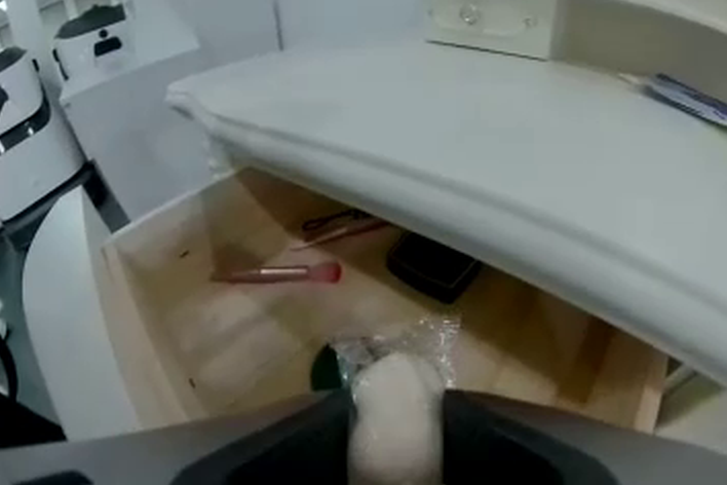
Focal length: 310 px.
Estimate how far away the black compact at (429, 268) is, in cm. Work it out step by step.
Physical size ≈ 6.6 cm
Edge pixels: (391, 251), (468, 285)
Size in the image = √((468 − 391)² + (285 − 251)²) = 84 px
Distance from the camera = focal length × physical size ÷ size in the image = 310 × 6.6 ÷ 84 = 24.4 cm
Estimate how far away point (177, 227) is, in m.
0.212
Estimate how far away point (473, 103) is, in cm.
17.3
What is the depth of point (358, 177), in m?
0.123
